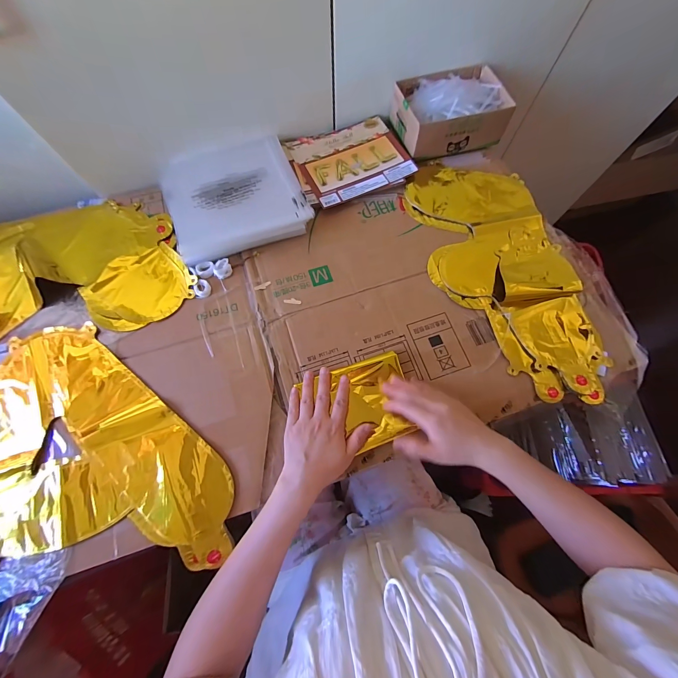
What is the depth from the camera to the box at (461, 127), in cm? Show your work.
Edges: (392, 125), (514, 101)
Actual size parallel to the image plane ≈ 23.5 cm
Size in the image = √((514 - 392)² + (125 - 101)²) = 124 px
Focal length ≈ 300 px
Depth = focal length · actual size / size in the image = 300 · 23.5 / 124 = 56.9 cm
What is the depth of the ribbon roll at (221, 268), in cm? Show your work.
Edges: (223, 258), (223, 280)
Actual size parallel to the image plane ≈ 3.5 cm
Size in the image = 280 - 258 = 22 px
Depth = focal length · actual size / size in the image = 300 · 3.5 / 22 = 47.7 cm
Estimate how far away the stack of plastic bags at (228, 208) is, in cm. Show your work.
Edges: (171, 216), (298, 181)
Actual size parallel to the image plane ≈ 22.8 cm
Size in the image = √((298 - 171)² + (216 - 181)²) = 132 px
Depth = focal length · actual size / size in the image = 300 · 22.8 / 132 = 51.8 cm
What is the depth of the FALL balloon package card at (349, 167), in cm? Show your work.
Edges: (298, 178), (400, 143)
Actual size parallel to the image plane ≈ 19.9 cm
Size in the image = √((400 - 298)² + (178 - 143)²) = 108 px
Depth = focal length · actual size / size in the image = 300 · 19.9 / 108 = 55.3 cm
